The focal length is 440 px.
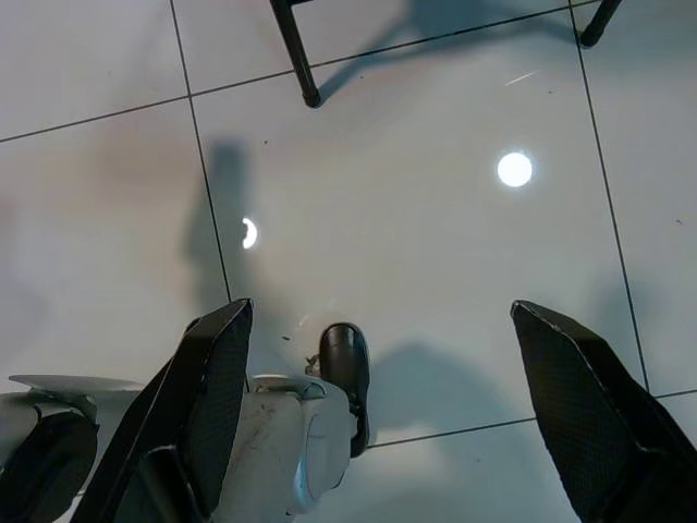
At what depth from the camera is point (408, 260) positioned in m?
0.664

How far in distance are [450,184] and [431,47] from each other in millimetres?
213

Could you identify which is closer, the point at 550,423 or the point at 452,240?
the point at 550,423

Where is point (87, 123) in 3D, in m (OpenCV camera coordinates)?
(-0.431, -0.215, 0.718)

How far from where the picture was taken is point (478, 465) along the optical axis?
0.645 m

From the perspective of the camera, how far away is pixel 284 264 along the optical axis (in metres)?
0.681

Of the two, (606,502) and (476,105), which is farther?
(476,105)

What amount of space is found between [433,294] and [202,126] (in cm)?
45.0

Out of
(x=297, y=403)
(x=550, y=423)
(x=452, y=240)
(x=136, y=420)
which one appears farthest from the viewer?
(x=452, y=240)

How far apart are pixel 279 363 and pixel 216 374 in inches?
24.32

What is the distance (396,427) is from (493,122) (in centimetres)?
48.4

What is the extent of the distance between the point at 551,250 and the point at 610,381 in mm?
631

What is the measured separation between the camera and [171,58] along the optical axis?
70.3cm

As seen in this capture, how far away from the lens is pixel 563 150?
0.655m

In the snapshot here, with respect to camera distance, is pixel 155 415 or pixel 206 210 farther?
pixel 206 210

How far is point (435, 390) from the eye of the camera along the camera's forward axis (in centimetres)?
65.4

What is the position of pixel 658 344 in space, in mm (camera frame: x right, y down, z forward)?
(456, 134, 640)

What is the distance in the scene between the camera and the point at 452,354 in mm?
654

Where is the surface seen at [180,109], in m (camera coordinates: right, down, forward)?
(-0.271, -0.233, 0.701)

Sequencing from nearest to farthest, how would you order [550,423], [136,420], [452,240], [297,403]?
1. [136,420]
2. [550,423]
3. [297,403]
4. [452,240]

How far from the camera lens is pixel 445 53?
2.188 ft

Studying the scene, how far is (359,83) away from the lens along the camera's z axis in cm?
67.4

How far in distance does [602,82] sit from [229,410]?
75.3 cm
